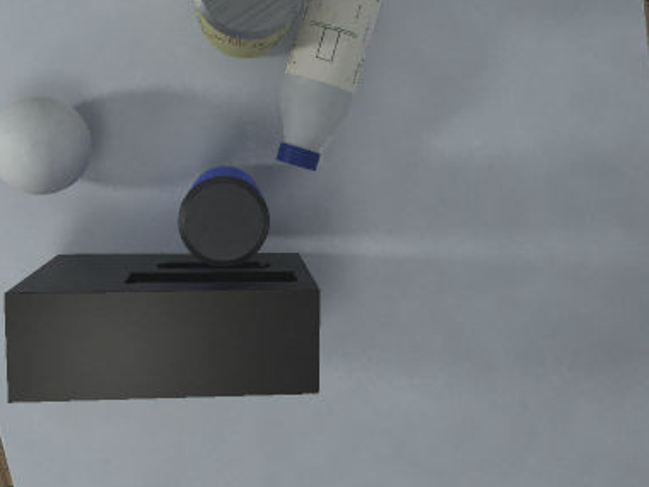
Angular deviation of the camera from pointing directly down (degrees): 11°
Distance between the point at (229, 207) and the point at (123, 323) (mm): 90 millimetres
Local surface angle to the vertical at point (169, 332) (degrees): 90°
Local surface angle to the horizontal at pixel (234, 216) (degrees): 0°
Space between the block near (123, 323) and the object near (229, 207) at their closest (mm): 13 millimetres
